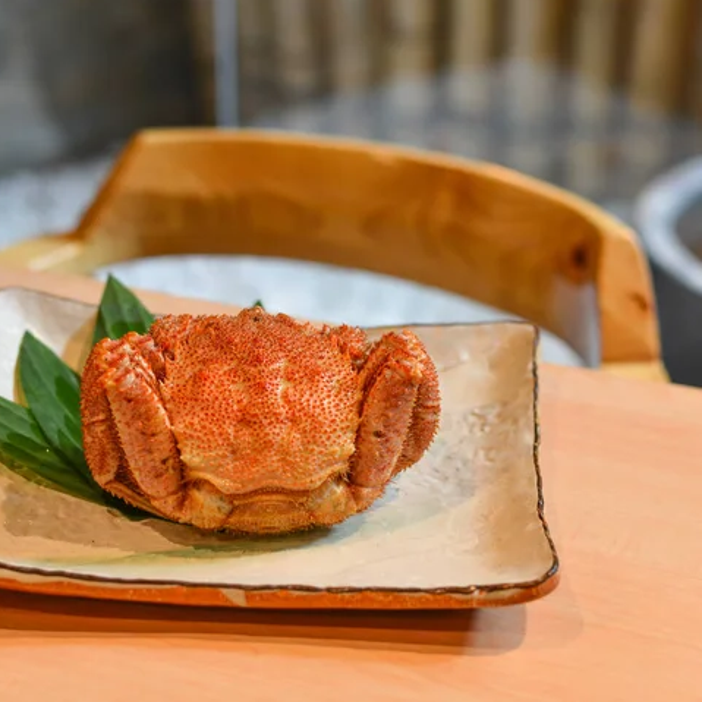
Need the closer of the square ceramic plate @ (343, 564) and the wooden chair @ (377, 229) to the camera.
square ceramic plate
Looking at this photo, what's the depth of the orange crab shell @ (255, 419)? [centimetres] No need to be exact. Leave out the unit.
73
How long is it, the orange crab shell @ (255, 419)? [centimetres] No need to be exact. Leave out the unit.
16
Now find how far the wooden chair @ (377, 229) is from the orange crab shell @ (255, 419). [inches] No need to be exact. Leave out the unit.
19
